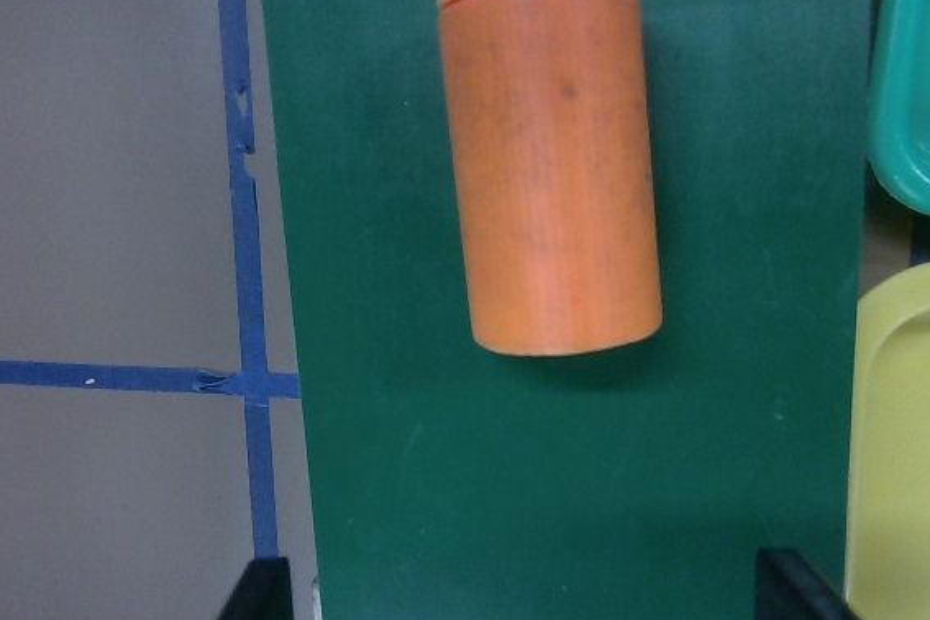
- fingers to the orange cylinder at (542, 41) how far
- About 10.9 cm
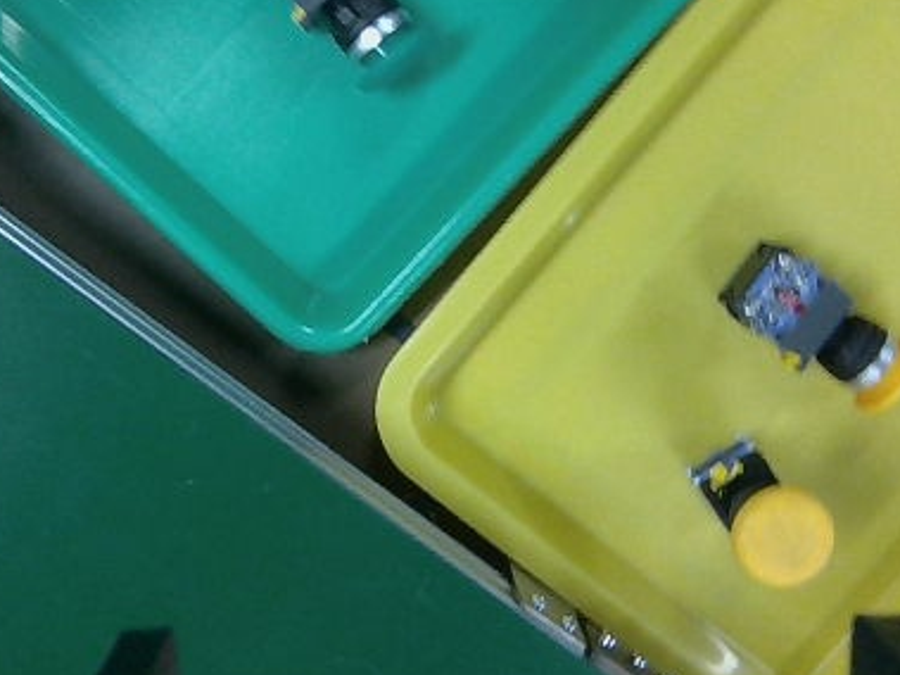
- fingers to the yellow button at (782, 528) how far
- About 27.8 cm
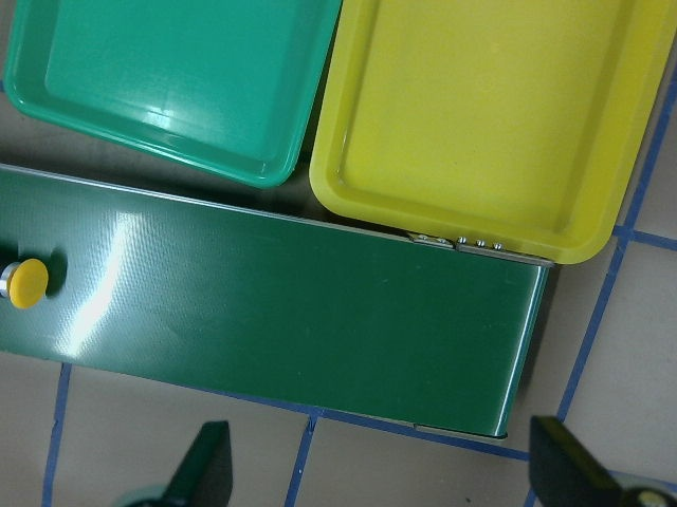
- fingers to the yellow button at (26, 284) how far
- About 32.8 cm
